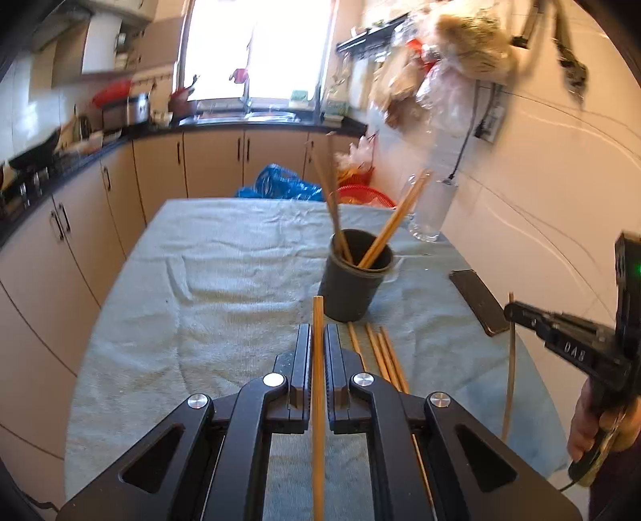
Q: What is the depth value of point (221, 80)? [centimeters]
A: 140.2 centimeters
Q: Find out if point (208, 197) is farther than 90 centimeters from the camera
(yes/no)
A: yes
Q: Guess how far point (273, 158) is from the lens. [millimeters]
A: 1347 millimeters
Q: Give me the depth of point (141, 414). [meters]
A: 0.178 meters
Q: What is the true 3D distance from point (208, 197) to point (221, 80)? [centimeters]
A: 101.1 centimeters
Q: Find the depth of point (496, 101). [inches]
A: 17.3 inches
